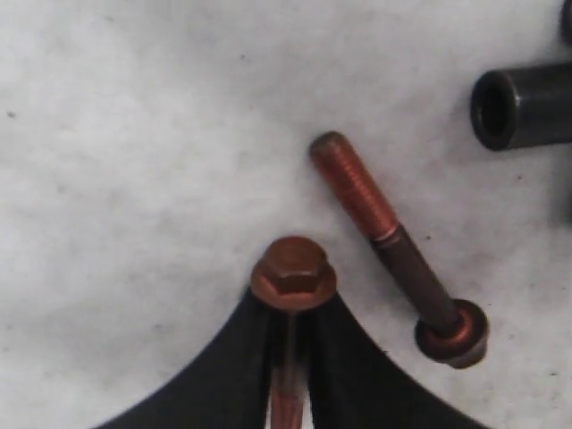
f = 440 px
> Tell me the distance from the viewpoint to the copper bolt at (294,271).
approximately 10.0 cm
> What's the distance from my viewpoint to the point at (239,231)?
approximately 11.4 cm
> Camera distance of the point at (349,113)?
approximately 10.5 cm
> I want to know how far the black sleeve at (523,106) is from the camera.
approximately 9.5 cm
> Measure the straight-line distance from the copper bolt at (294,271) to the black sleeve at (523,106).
approximately 6.1 cm
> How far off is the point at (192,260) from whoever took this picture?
approximately 11.5 cm
